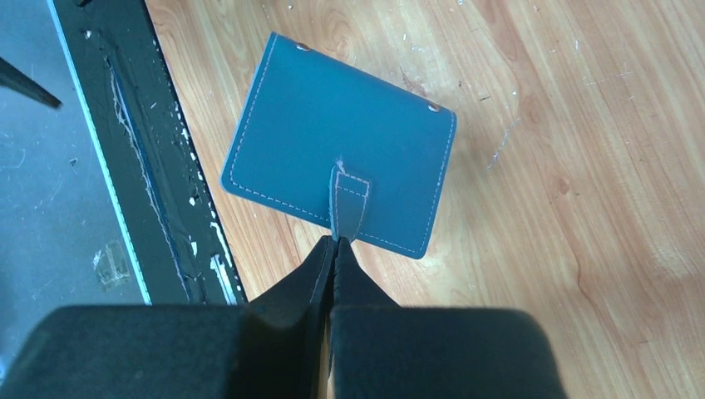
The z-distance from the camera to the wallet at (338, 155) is 15.8cm.
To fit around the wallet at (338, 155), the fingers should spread 9.6cm.
